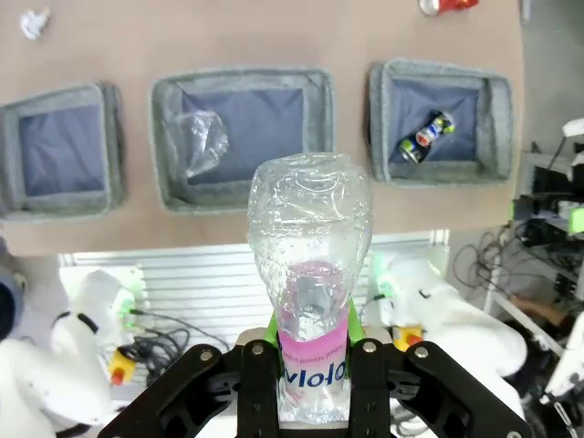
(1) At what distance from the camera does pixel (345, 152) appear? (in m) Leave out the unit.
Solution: 0.595
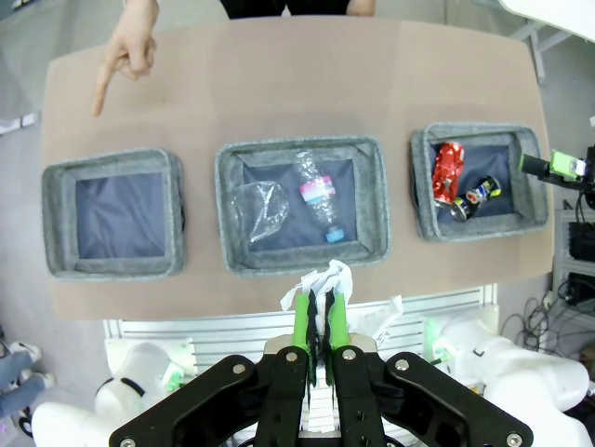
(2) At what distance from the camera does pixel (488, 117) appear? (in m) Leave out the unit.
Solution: 0.652
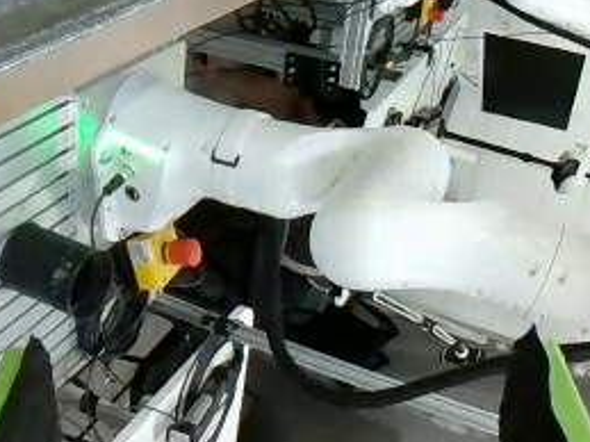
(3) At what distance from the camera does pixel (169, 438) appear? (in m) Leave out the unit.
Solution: 1.207
